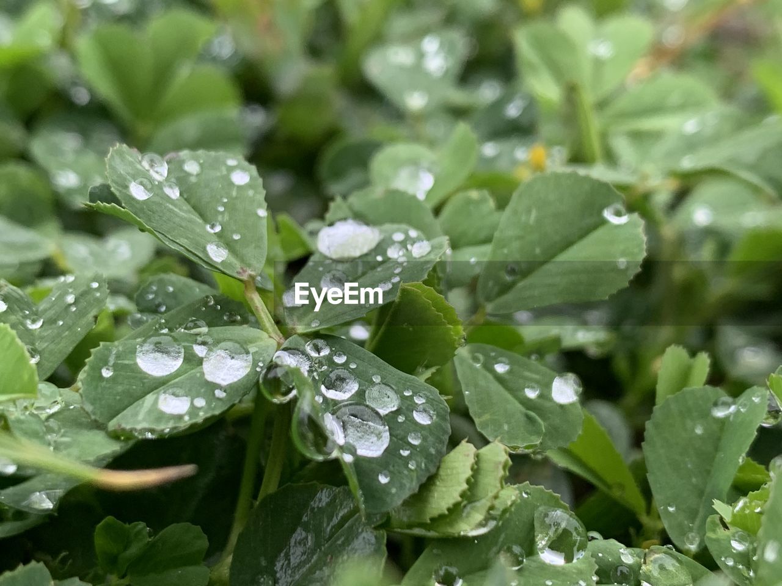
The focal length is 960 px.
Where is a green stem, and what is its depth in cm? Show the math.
Position in the image: (248, 472)
Edge pixels: (225, 558), (259, 389)
Span in the image = sqrt((259 - 225)**2 + (558 - 389)**2) = 172 px
Real span ~ 1.2 cm
Depth = focal length * real span / span in the image = 960 * 1.2 / 172 = 6.7 cm
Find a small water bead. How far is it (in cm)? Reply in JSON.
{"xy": [347, 240], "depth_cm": 7.3}
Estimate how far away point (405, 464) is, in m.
0.059
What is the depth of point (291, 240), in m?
0.081
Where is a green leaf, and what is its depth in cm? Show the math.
Position in the image: (173, 376)
Edge pixels: (84, 400), (274, 347)
Span in the image = sqrt((274 - 84)**2 + (400 - 347)**2) = 197 px
Real span ~ 1.3 cm
Depth = focal length * real span / span in the image = 960 * 1.3 / 197 = 6.3 cm
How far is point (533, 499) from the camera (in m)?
0.064
